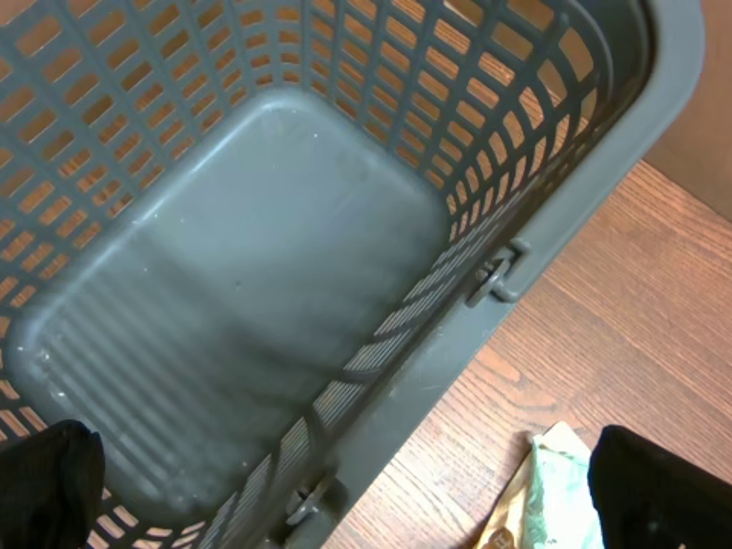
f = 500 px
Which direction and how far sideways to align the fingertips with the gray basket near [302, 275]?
2.9 cm left
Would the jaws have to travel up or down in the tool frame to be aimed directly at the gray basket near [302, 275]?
Down
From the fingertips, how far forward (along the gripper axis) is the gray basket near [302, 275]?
Around 31.9 cm
